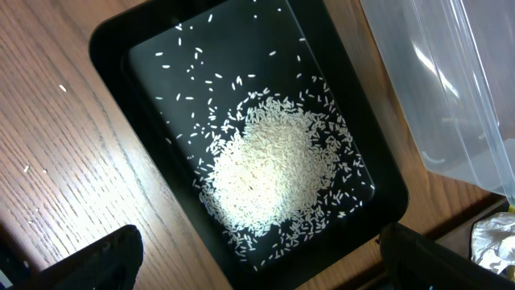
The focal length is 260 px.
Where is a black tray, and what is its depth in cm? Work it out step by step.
Pixel: (122, 51)
Edges: (164, 177), (349, 61)
Apparent size = √((349 - 164)² + (177 - 61)²) = 218 px
True size ≈ 19.4 cm
Depth = focal length × true size / apparent size = 260 × 19.4 / 218 = 23.1 cm
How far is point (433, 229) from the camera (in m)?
0.310
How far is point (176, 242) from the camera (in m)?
0.254
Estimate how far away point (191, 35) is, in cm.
23.4
